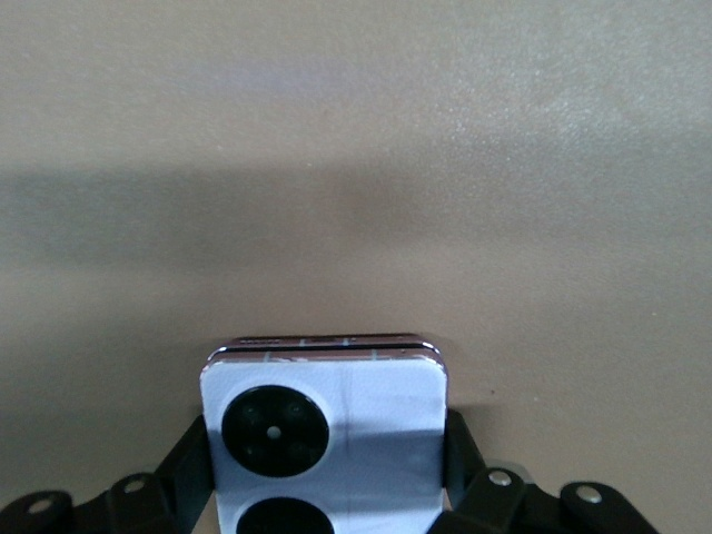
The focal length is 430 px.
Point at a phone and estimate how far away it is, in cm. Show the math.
Pixel: (327, 425)
Opposite edges: (208, 433), (443, 433)
Span in the image = 443 - 208 = 235 px
Actual span: about 7.0 cm
Distance = focal length * actual span / span in the image = 430 * 7.0 / 235 = 12.8 cm
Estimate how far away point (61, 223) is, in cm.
12.8
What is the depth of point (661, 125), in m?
0.119
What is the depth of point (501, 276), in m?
0.130
